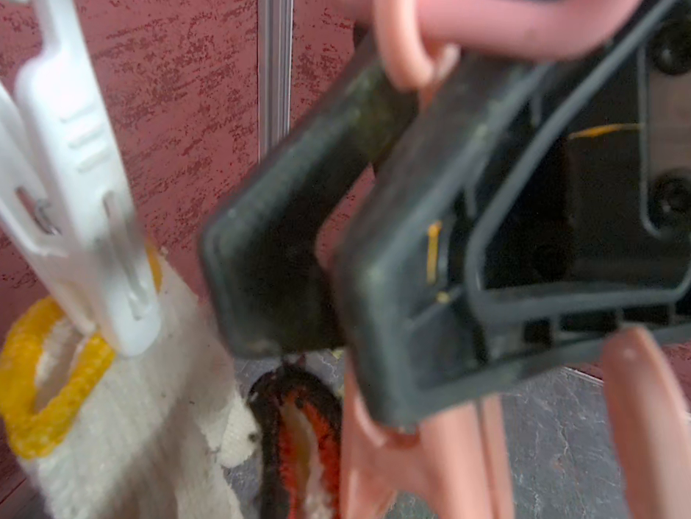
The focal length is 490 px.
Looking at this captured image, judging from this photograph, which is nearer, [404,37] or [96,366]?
[404,37]

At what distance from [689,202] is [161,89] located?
0.498 meters

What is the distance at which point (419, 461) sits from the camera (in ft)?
0.201

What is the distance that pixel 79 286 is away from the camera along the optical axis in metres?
0.088

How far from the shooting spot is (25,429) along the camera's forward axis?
0.085 meters

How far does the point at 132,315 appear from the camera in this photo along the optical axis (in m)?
0.092

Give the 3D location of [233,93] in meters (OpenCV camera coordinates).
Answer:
(-0.138, -0.187, 0.617)

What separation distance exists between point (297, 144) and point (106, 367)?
61mm

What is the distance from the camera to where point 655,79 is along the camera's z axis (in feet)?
0.253

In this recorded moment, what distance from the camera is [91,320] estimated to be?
0.092 metres

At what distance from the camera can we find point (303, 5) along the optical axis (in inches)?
24.61

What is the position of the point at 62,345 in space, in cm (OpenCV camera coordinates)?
(-5.4, 1.6, 9.3)

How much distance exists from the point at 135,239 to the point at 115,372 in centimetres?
2.5

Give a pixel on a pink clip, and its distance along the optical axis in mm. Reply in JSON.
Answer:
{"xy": [433, 466], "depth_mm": 59}

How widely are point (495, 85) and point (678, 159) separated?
48mm

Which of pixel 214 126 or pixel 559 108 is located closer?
pixel 559 108

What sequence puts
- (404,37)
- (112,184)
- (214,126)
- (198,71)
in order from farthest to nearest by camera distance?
(214,126) > (198,71) > (112,184) > (404,37)

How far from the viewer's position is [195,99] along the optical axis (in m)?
0.548
